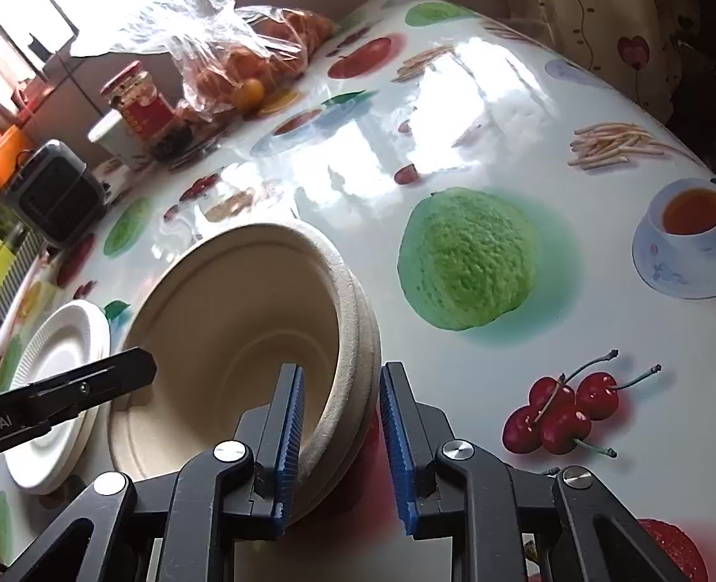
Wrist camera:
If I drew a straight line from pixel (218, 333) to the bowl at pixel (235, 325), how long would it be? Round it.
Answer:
Roughly 0.01 metres.
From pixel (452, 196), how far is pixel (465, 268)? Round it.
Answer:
~0.05 metres
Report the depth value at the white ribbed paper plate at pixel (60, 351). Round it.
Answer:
Roughly 0.28 metres.
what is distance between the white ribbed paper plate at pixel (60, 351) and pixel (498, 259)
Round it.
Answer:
I get 0.36 metres.
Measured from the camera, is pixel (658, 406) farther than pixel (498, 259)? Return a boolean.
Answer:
False
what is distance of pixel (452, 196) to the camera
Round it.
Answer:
About 0.22 metres from the camera.
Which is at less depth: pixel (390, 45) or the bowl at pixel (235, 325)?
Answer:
Going with the bowl at pixel (235, 325).
